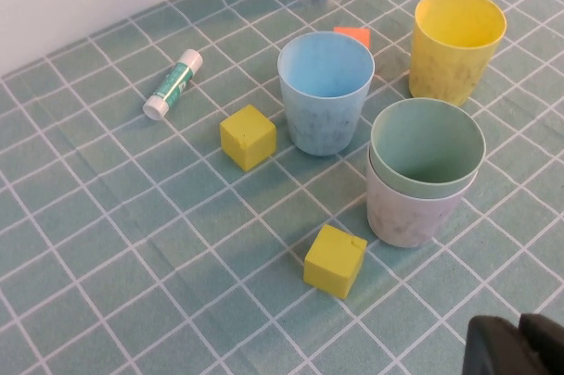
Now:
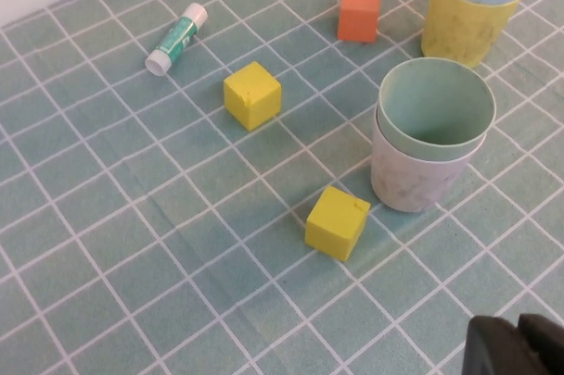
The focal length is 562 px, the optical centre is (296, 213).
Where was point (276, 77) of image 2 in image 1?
[271, 118]
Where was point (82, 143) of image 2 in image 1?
[81, 189]
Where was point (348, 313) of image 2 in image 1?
[349, 351]
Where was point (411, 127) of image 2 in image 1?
[403, 166]
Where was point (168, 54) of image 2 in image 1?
[165, 99]
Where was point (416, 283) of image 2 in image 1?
[416, 319]
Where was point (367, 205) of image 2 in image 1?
[364, 242]
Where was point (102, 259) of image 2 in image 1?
[103, 304]
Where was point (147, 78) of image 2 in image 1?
[144, 122]
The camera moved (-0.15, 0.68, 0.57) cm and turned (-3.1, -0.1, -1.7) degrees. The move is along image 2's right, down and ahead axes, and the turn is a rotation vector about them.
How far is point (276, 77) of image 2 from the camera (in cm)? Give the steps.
Same point in image 1: (271, 118)
Lens distortion: small
Corrected for the turn = (271, 118) rotated by (3.1, 0.1, 1.7) degrees = (275, 86)
Disparity in y = 86 - 77 = 9 px, too small to triangulate
Estimated depth: about 51.9 cm
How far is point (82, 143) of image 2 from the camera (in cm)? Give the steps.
Same point in image 1: (81, 189)
Lens distortion: small
Corrected for the turn = (81, 189) rotated by (3.1, 0.1, 1.7) degrees = (83, 152)
Disparity in y = 152 - 143 = 9 px, too small to triangulate
Estimated depth: about 47.4 cm
